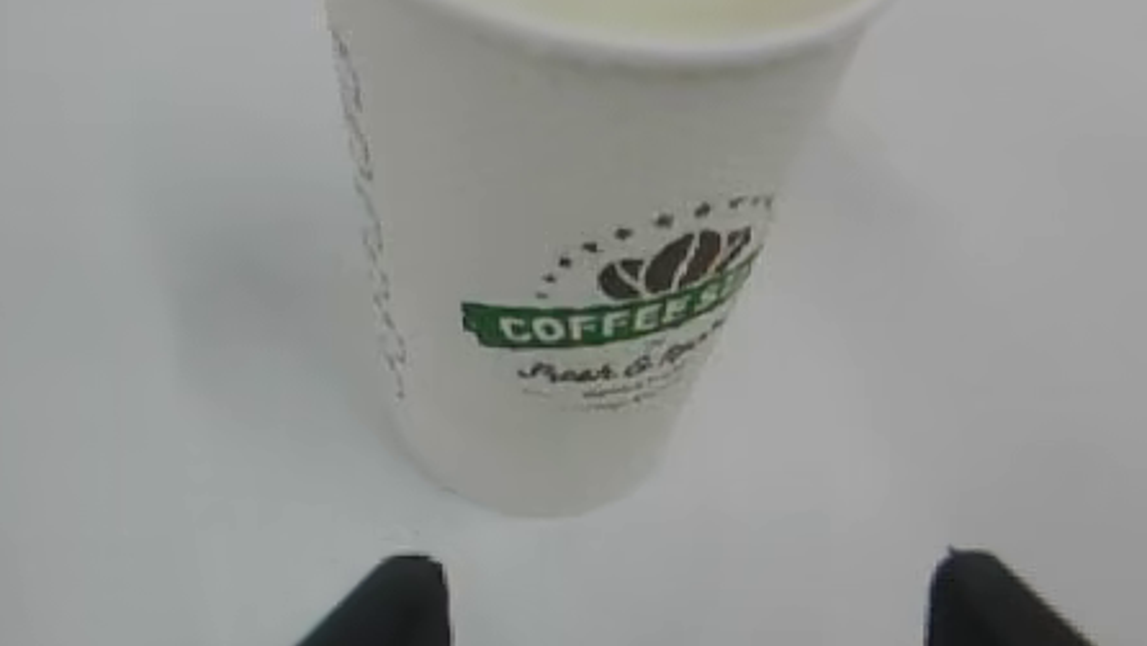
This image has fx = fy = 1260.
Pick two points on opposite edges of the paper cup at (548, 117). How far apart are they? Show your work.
Physical size: about 7.4 cm
Edge pixels: (349, 153), (848, 64)
Apparent size = sqrt((848 - 349)^2 + (153 - 64)^2) = 507 px
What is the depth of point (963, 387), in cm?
28.7
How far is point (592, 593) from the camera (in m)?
0.232
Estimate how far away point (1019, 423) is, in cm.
28.2
